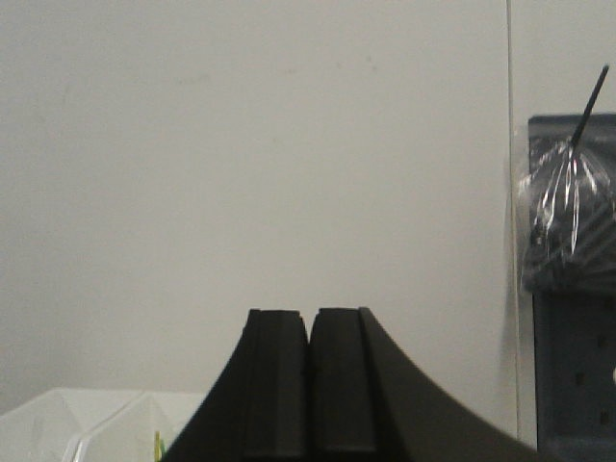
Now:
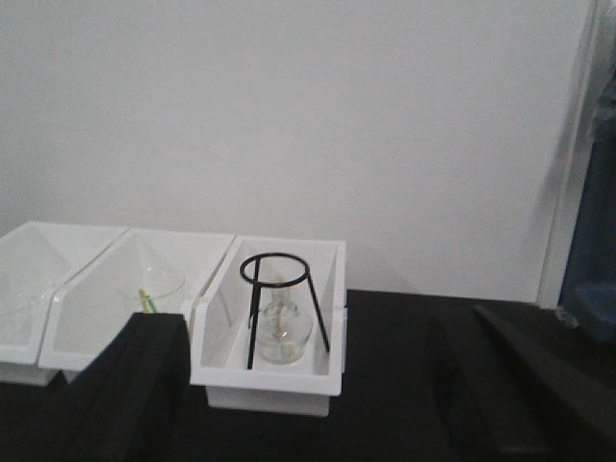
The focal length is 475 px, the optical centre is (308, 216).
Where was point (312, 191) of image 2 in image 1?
hidden
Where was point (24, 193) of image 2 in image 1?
[53, 365]
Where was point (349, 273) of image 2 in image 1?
hidden
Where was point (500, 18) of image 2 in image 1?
[440, 214]
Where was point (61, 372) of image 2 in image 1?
out of view
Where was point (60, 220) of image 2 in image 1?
[79, 391]
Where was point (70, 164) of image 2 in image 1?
[99, 336]
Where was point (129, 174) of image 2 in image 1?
[149, 344]
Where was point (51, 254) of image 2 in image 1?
[69, 419]
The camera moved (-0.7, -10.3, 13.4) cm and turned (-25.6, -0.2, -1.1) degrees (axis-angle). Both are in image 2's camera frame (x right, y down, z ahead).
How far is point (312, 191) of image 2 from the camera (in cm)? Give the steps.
Match in image 1: hidden, so can't triangulate
Estimated depth ≈ 70.4 cm
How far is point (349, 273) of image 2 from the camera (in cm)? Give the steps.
Match in image 1: hidden, so can't triangulate
Estimated depth ≈ 75.0 cm
